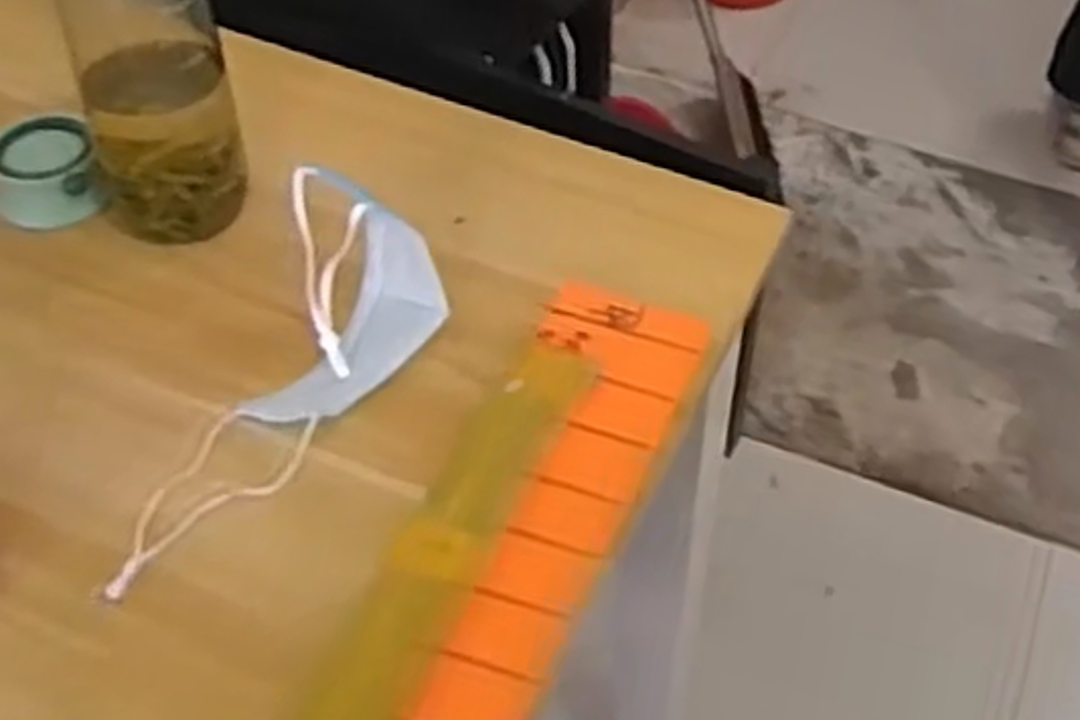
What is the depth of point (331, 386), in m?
0.583
